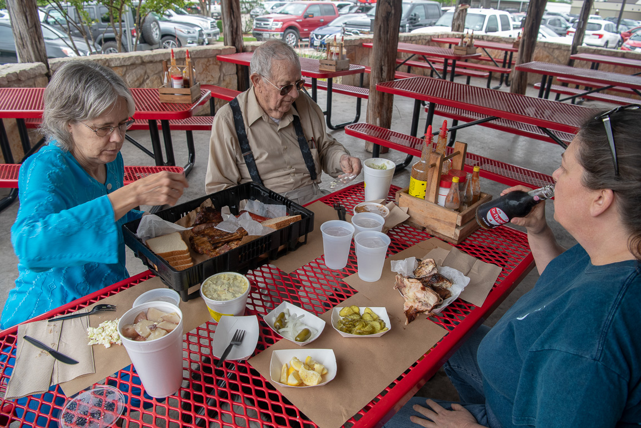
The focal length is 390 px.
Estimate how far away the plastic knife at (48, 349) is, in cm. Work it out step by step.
Edge pixels: (23, 337), (74, 364)
Real size across the line of sight ≈ 17.0 cm
Apparent size = √((74 − 23)² + (364 − 337)²) = 58 px
Distance = focal length × real size / apparent size = 390 × 17.0 / 58 = 114.3 cm
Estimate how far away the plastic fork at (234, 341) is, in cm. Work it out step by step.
Edge pixels: (242, 329), (219, 366)
Real size across the line of sight ≈ 13.1 cm
Apparent size = √((242 − 219)² + (366 − 329)²) = 44 px
Distance = focal length × real size / apparent size = 390 × 13.1 / 44 = 116.1 cm
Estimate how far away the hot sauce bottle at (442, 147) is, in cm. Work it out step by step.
Edge pixels: (442, 123), (447, 173)
Real size across the line of sight ≈ 25.1 cm
Apparent size = √((447 − 442)² + (173 − 123)²) = 50 px
Distance = focal length × real size / apparent size = 390 × 25.1 / 50 = 195.8 cm
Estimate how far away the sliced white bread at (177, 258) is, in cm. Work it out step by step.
Edge pixels: (163, 258), (190, 253)
Real size across the line of sight ≈ 10.0 cm
Apparent size = √((190 − 163)² + (258 − 253)²) = 27 px
Distance = focal length × real size / apparent size = 390 × 10.0 / 27 = 144.4 cm
